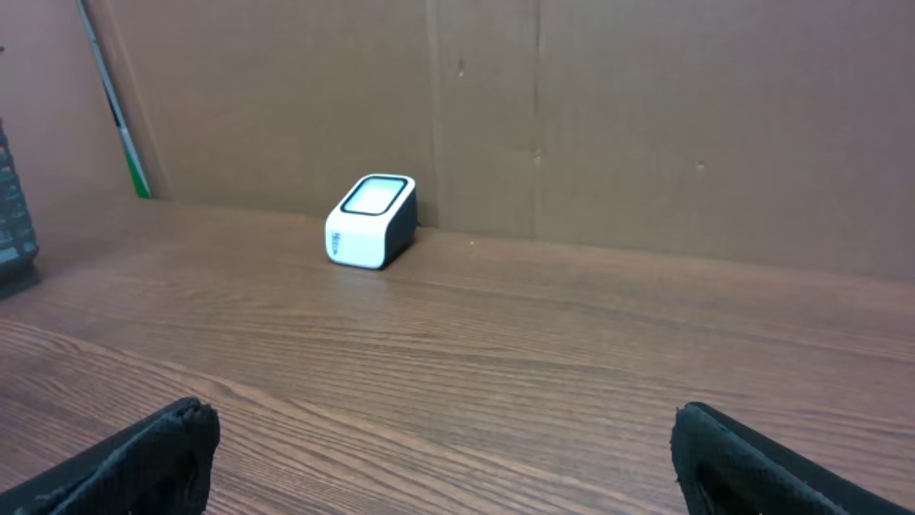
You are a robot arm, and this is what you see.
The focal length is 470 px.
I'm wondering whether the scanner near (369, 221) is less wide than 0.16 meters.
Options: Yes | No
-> Yes
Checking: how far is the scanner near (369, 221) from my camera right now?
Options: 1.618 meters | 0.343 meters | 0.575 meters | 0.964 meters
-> 0.575 meters
